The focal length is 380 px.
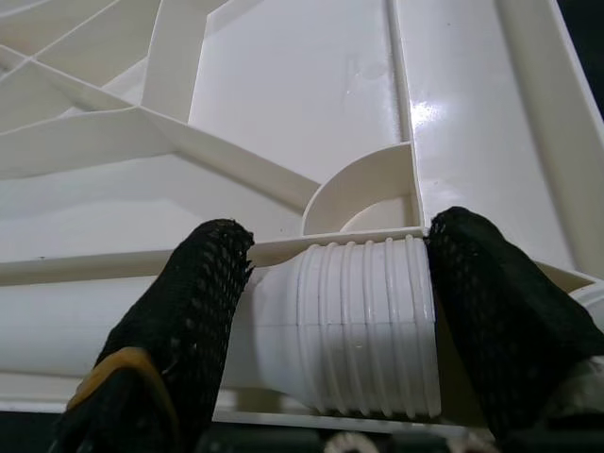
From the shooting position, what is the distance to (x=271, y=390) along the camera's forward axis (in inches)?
3.99

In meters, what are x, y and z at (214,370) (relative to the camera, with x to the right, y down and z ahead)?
(-0.017, 0.028, 0.073)

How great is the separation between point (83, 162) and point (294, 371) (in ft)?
0.572

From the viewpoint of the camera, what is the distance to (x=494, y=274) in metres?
0.068

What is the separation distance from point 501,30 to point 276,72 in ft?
0.322

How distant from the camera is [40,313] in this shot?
12.1 cm

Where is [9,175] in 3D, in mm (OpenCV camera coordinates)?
(-167, -28, 216)

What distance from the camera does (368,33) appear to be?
0.565ft

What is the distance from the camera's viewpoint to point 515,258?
0.070 m

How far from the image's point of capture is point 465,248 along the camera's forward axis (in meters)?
0.077

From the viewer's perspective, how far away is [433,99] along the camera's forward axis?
0.148 metres

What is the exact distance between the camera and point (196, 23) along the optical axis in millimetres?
211

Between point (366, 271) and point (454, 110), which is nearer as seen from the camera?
point (366, 271)

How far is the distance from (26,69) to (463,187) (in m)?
0.233

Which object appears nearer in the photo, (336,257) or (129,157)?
(336,257)

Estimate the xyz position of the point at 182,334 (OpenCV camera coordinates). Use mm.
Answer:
(-20, 18, 62)

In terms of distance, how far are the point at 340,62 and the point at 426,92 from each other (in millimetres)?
43

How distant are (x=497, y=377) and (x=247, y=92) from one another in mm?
161

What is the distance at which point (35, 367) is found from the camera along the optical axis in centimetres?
12.2

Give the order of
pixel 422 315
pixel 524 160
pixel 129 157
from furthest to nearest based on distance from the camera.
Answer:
1. pixel 129 157
2. pixel 524 160
3. pixel 422 315

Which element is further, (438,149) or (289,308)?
(438,149)

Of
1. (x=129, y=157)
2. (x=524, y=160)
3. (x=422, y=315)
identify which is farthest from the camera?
(x=129, y=157)

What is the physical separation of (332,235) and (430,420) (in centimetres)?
5.1
